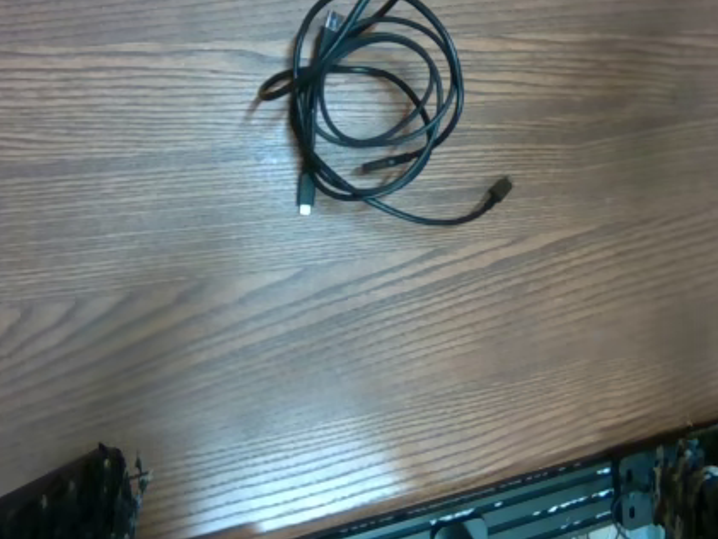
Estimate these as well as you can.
Between the spot at pixel x=57, y=121 and the black metal rail at x=539, y=492, the one that lies farther from the camera is the black metal rail at x=539, y=492.
Of the spot at pixel x=161, y=28 and the spot at pixel x=575, y=191, the one in front from the camera's view is the spot at pixel x=161, y=28.
The distance from the camera to the spot at pixel x=495, y=536 comes out to 44.1 centimeters.
From where the picture was taken, the spot at pixel x=703, y=106 is about 48.8 centimeters away.
The distance from the camera to the spot at pixel x=65, y=188 comes out to 37.9 centimeters.
The distance from the camera to the spot at pixel x=224, y=418 comes out to 40.9 centimeters.
